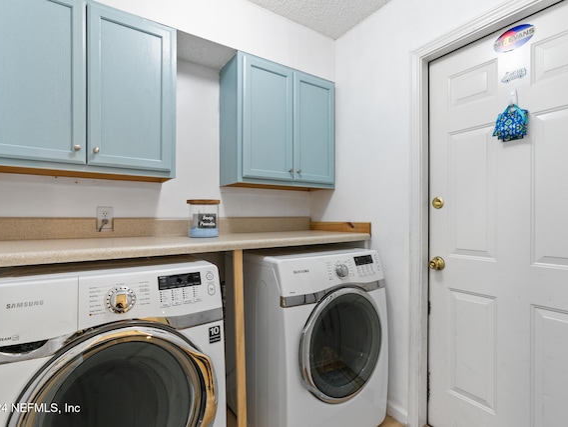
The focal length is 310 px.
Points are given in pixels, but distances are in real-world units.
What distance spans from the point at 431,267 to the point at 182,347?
4.43 feet

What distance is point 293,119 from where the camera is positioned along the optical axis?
2.07 m

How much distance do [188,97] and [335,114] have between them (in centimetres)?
103

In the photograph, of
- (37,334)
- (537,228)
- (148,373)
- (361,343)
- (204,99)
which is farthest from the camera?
(204,99)

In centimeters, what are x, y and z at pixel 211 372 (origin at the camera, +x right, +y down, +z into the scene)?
(-28, 60, 119)

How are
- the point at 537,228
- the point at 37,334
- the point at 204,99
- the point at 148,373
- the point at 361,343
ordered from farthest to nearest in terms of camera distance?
the point at 204,99, the point at 361,343, the point at 537,228, the point at 148,373, the point at 37,334

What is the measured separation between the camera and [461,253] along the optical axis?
1613mm

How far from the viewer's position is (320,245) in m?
2.09

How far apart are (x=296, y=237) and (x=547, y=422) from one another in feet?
4.40

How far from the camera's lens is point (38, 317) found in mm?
959

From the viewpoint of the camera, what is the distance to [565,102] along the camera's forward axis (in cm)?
125

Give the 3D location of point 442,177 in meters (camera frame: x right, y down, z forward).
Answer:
(0.87, -0.20, 1.69)

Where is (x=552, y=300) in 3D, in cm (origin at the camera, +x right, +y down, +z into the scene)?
(112, 36, 128)

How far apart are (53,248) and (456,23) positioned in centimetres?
208

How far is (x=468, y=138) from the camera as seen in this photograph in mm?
1571

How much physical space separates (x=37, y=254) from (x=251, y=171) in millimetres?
1127

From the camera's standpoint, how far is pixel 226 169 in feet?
6.67

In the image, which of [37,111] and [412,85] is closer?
[37,111]

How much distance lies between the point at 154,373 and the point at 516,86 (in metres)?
1.92

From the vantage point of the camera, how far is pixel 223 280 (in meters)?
2.08

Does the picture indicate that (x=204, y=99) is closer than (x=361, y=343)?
No

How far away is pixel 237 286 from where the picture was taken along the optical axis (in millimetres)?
1454

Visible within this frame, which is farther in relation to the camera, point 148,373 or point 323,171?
point 323,171
